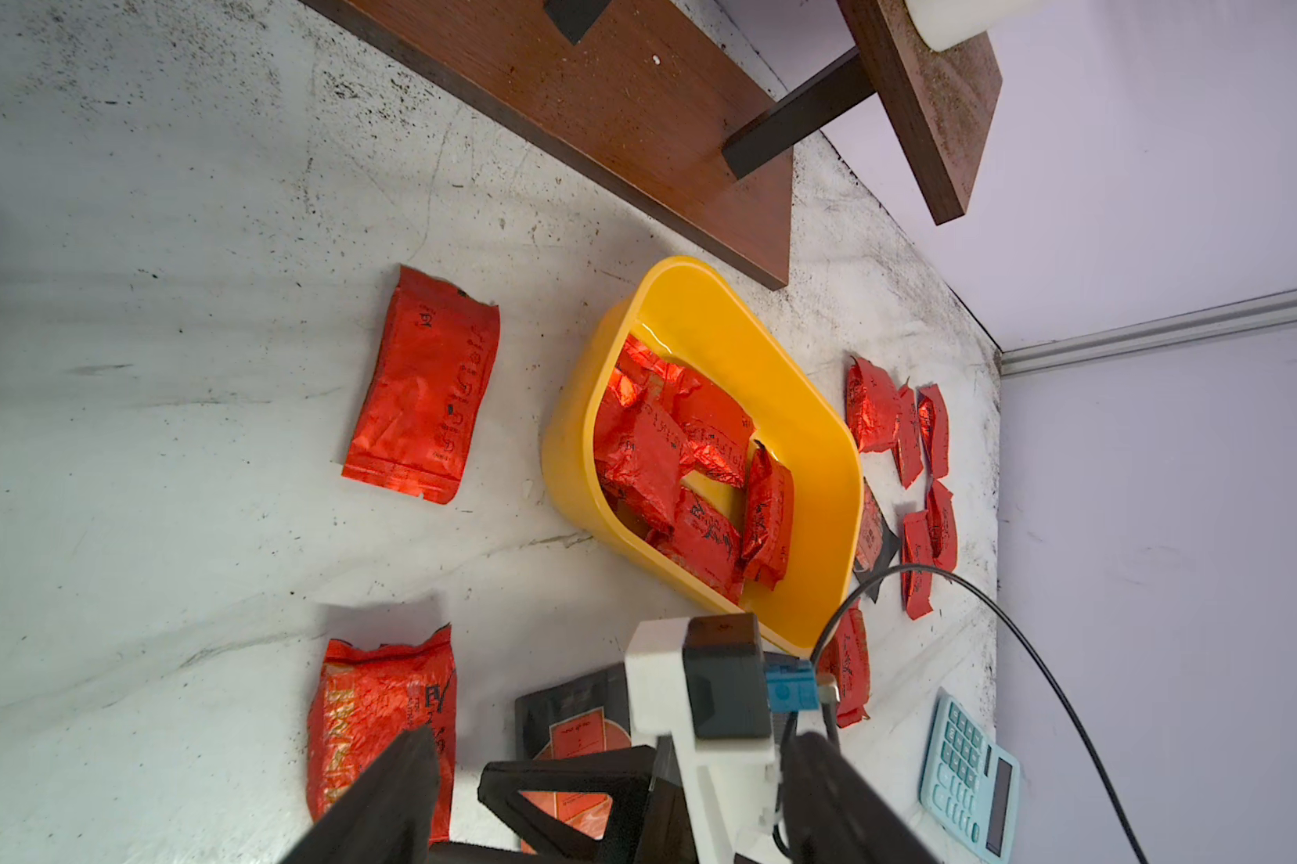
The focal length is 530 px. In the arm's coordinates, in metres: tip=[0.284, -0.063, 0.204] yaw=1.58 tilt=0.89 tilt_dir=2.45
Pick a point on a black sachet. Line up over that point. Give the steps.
Black sachet: pixel (568, 725)
Where the gripper would land: (360, 638)
Offset right in the image: about 0.113 m
Offset up in the image: about -0.054 m
Image right, in the arm's axes = (cos(yaw), sin(yaw)) = (cos(1.58), sin(1.58)) = (-0.009, 1.000)
Image up, in the arm's axes = (-sin(yaw), cos(yaw)) = (-1.000, -0.009)
Move = offset right * image right + offset up * image up = 0.113 * (-0.009, 1.000) + (-0.054) * (-1.000, -0.009) = (0.053, 0.113) m
Target = tip + move = (0.284, -0.063) + (0.053, 0.113) = (0.337, 0.050) m
Distance to move = sqrt(0.053^2 + 0.113^2) = 0.125 m
Lined up to begin with (within 0.02 m)? 0.125 >= 0.02, so no
